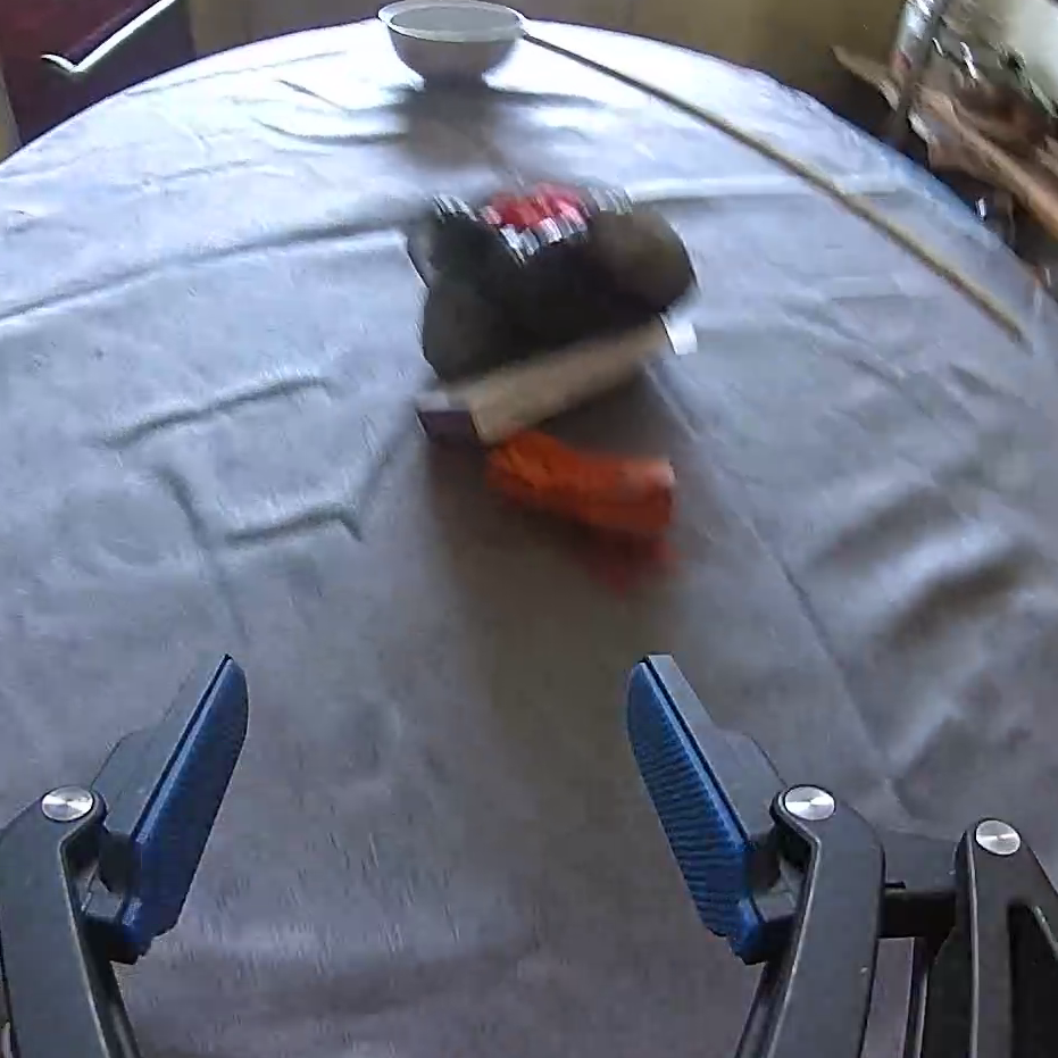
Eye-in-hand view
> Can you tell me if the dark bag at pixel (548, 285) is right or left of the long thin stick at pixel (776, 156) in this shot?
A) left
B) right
A) left
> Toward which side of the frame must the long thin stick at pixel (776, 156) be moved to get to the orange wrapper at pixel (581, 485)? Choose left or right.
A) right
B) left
B) left
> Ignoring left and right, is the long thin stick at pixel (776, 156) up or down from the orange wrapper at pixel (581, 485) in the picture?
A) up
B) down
A) up
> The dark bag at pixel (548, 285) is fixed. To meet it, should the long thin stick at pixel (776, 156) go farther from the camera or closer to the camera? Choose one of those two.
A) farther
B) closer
B) closer
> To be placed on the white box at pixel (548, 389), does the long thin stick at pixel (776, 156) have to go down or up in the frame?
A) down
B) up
A) down
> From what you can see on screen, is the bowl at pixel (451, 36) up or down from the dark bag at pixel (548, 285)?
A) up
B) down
A) up
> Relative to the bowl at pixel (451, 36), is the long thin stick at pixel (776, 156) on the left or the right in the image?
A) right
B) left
A) right
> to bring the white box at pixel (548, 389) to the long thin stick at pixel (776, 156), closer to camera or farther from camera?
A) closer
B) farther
B) farther
